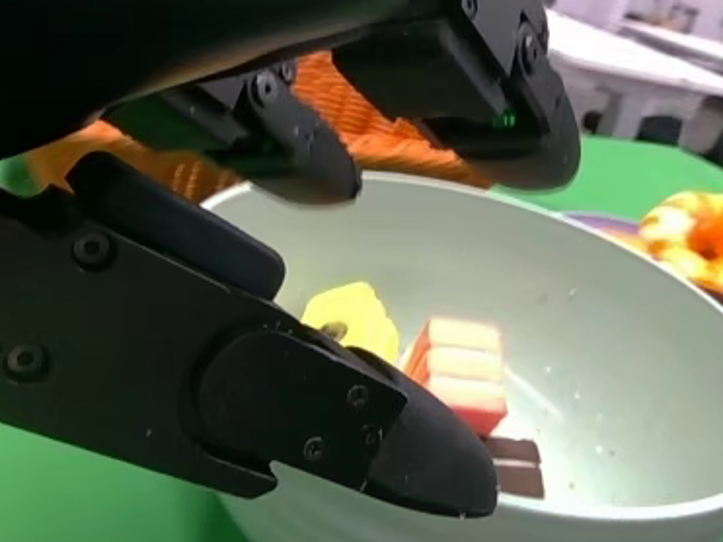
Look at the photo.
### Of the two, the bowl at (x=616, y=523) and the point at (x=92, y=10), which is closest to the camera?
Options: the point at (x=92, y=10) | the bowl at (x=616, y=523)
the point at (x=92, y=10)

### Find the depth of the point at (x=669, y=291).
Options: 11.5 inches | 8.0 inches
11.5 inches

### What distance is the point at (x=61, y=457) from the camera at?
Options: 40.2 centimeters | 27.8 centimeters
27.8 centimeters

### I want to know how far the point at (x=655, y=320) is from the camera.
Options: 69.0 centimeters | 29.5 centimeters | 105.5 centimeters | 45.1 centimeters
29.5 centimeters

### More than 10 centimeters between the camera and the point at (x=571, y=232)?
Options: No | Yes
Yes

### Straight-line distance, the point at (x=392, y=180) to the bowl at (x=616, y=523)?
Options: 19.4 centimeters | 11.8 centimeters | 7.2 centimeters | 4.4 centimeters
19.4 centimeters

